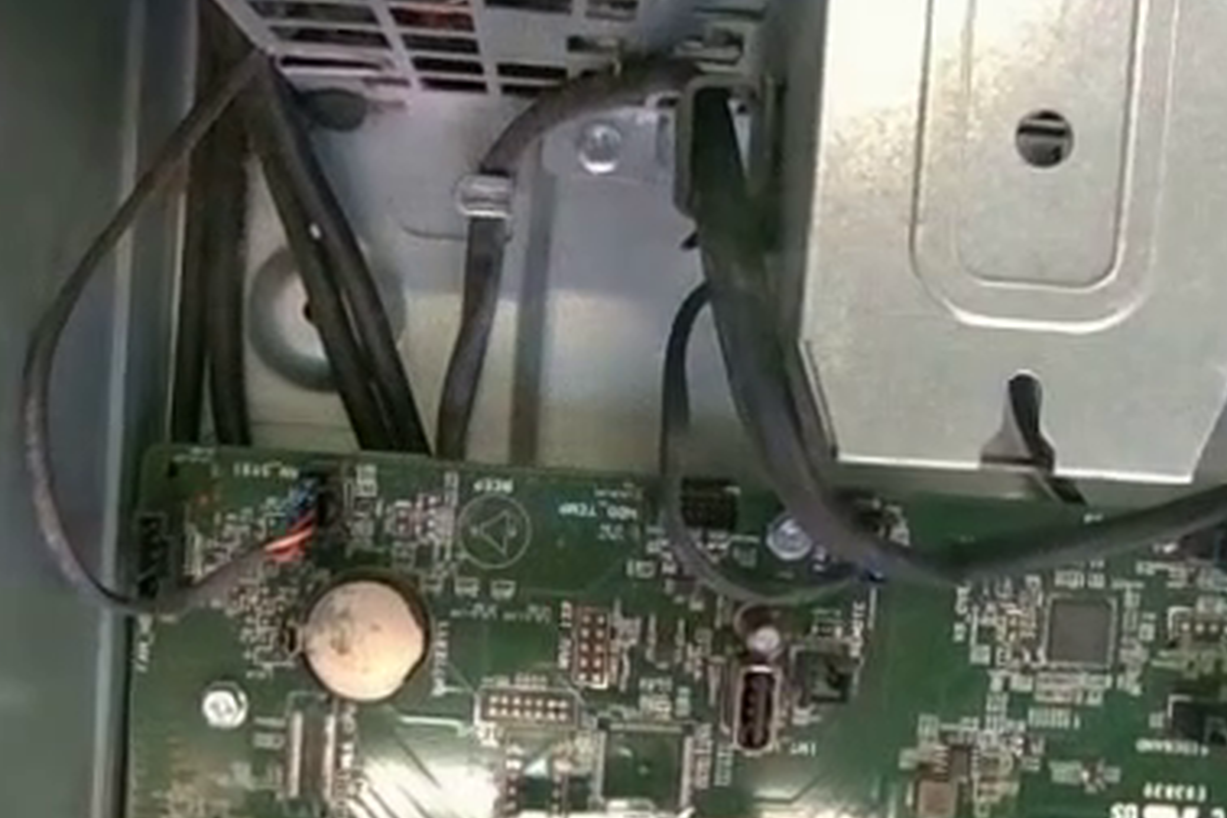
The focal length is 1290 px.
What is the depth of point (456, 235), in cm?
23.4
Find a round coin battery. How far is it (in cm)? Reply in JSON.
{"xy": [361, 631], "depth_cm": 21.5}
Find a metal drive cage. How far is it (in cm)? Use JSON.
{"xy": [1037, 141], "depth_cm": 13.6}
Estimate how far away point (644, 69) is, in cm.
18.6
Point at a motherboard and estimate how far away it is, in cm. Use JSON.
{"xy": [1020, 728], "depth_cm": 22.5}
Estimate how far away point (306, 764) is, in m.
0.222
